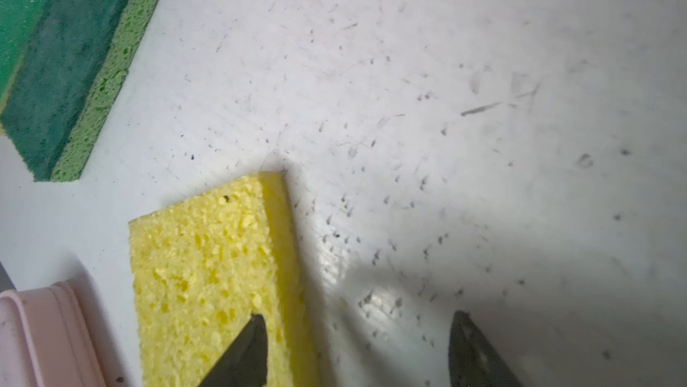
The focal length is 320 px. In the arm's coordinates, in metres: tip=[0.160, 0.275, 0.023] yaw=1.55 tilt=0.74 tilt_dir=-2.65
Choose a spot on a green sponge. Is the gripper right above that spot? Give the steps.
Green sponge: pixel (72, 39)
Going straight down, the gripper lands at: (370, 315)
Error right in the picture ~ -0.165 m
Error up in the picture ~ 0.118 m
Picture right, in the arm's axes = (cos(yaw), sin(yaw)) = (cos(1.55), sin(1.55)) = (0.021, 1.000)
Picture up, in the arm's axes = (-sin(yaw), cos(yaw)) = (-1.000, 0.021)
Move = error right * picture right + error up * picture up = -0.165 * (0.021, 1.000) + 0.118 * (-1.000, 0.021) = (-0.121, -0.163) m
New position = tip + move = (0.160, 0.275) + (-0.121, -0.163) = (0.039, 0.112) m
Distance to move = sqrt((-0.121)**2 + (-0.163)**2) = 0.203 m
Lined up (within 0.02 m)? 0.203 >= 0.02, so no
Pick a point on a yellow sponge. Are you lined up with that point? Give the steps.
Yellow sponge: pixel (214, 249)
Going straight down, the gripper lands at: (370, 315)
Error right in the picture ~ -0.057 m
Error up in the picture ~ 0.019 m
Picture right, in the arm's axes = (cos(yaw), sin(yaw)) = (cos(1.55), sin(1.55)) = (0.021, 1.000)
Picture up, in the arm's axes = (-sin(yaw), cos(yaw)) = (-1.000, 0.021)
Move = error right * picture right + error up * picture up = -0.057 * (0.021, 1.000) + 0.019 * (-1.000, 0.021) = (-0.020, -0.057) m
New position = tip + move = (0.160, 0.275) + (-0.020, -0.057) = (0.140, 0.218) m
Distance to move = sqrt((-0.020)**2 + (-0.057)**2) = 0.060 m
Lined up (within 0.02 m)? 0.060 >= 0.02, so no
